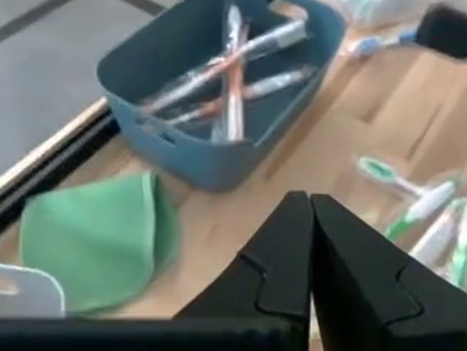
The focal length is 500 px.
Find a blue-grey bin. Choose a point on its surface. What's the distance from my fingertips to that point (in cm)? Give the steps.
Where the fingertips would meet: pixel (308, 225), depth ≈ 11.0 cm
Blue-grey bin: pixel (182, 39), depth ≈ 47.3 cm
Ahead = object depth - fingertip depth = 47.3 - 11.0 = 36.3 cm
Right of the fingertips ≈ -8.5 cm
Down from the fingertips ≈ -11.1 cm
Straight-line distance = √(ahead² + right² + down²) = √(36.3² + (-8.5)² + (-11.1)²) = 38.9 cm
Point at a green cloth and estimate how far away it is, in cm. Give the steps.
Position in the image: (101, 225)
Edge pixels: (22, 263), (178, 227)
Span in the image = √((178 - 22)² + (263 - 227)²) = 160 px
True span ≈ 11.1 cm
Depth = focal length × true span / span in the image = 500 × 11.1 / 160 = 34.7 cm
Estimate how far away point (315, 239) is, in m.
0.085
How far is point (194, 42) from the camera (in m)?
0.490
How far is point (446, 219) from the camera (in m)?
0.387
